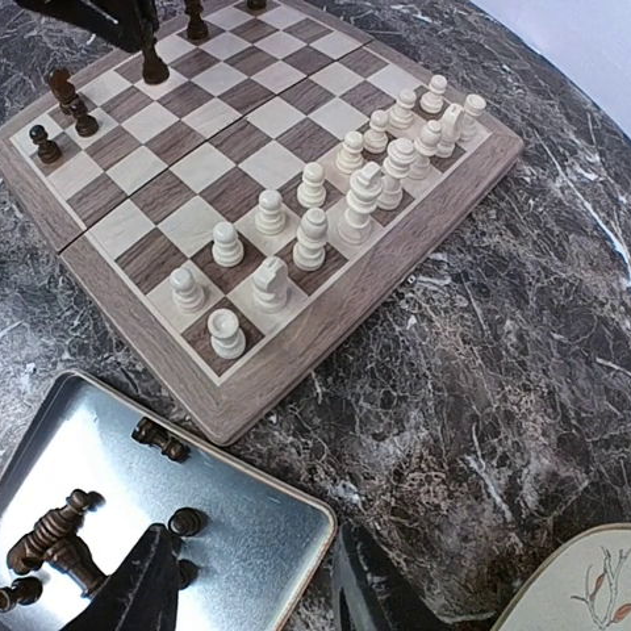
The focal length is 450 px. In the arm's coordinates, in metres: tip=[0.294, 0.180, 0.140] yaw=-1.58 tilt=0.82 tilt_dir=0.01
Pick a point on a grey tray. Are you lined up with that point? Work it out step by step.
Grey tray: at (260, 548)
Going straight down, the gripper lands at: (259, 513)
Gap right in the picture: about 0.000 m
Gap up in the picture: about -0.019 m
Picture right, in the arm's axes = (cos(yaw), sin(yaw)) = (cos(-1.58), sin(-1.58)) = (-0.009, -1.000)
Picture up, in the arm's axes = (-sin(yaw), cos(yaw)) = (1.000, -0.009)
Move = gap right * picture right + gap up * picture up = 0.000 * (-0.009, -1.000) + (-0.019) * (1.000, -0.009) = (-0.019, 0.000) m
Goal = tip + move = (0.294, 0.180) + (-0.019, 0.000) = (0.275, 0.180) m
Distance to move = sqrt((-0.019)^2 + 0.000^2) = 0.019 m
Lined up (within 0.02 m)? 0.019 < 0.02, so yes
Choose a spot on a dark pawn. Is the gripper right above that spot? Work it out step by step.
Dark pawn: at (47, 150)
Going straight down, the gripper lands at: (259, 513)
Gap right in the picture: about -0.138 m
Gap up in the picture: about 0.212 m
Picture right, in the arm's axes = (cos(yaw), sin(yaw)) = (cos(-1.58), sin(-1.58)) = (-0.009, -1.000)
Picture up, in the arm's axes = (-sin(yaw), cos(yaw)) = (1.000, -0.009)
Move = gap right * picture right + gap up * picture up = -0.138 * (-0.009, -1.000) + 0.212 * (1.000, -0.009) = (0.213, 0.136) m
Goal = tip + move = (0.294, 0.180) + (0.213, 0.136) = (0.507, 0.316) m
Distance to move = sqrt(0.213^2 + 0.136^2) = 0.253 m
Lined up (within 0.02 m)? 0.253 >= 0.02, so no
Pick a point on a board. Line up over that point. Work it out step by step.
Board: at (260, 99)
Going straight down, the gripper lands at: (259, 513)
Gap right in the picture: about 0.002 m
Gap up in the picture: about 0.253 m
Picture right, in the arm's axes = (cos(yaw), sin(yaw)) = (cos(-1.58), sin(-1.58)) = (-0.009, -1.000)
Picture up, in the arm's axes = (-sin(yaw), cos(yaw)) = (1.000, -0.009)
Move = gap right * picture right + gap up * picture up = 0.002 * (-0.009, -1.000) + 0.253 * (1.000, -0.009) = (0.253, -0.004) m
Goal = tip + move = (0.294, 0.180) + (0.253, -0.004) = (0.547, 0.176) m
Distance to move = sqrt(0.253^2 + (-0.004)^2) = 0.253 m
Lined up already (within 0.02 m)? 0.253 >= 0.02, so no
